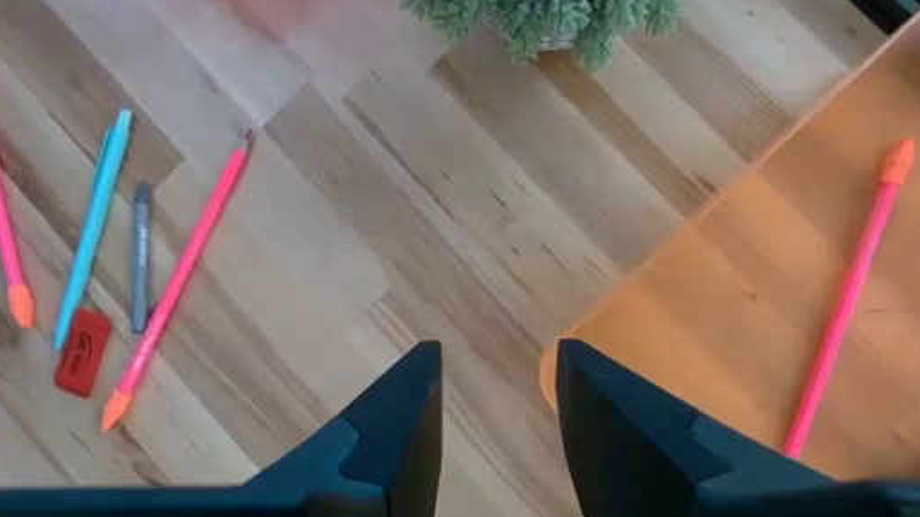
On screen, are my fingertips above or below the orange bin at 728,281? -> below
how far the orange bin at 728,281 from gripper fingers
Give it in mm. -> about 241 mm
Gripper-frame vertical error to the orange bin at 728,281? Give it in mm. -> 62 mm down
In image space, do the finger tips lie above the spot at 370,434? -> yes
